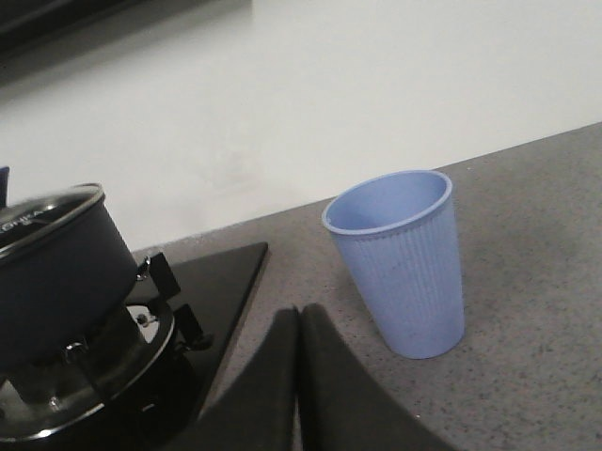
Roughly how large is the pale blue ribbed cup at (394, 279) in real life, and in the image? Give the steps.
Real size ≈ 12.2 cm
Endpoints: (384, 176), (402, 355)
Size in pixels = sqrt((402 - 384)^2 + (355 - 176)^2) = 180 px
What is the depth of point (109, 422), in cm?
34.8
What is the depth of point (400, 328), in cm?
29.3
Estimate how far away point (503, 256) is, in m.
0.38
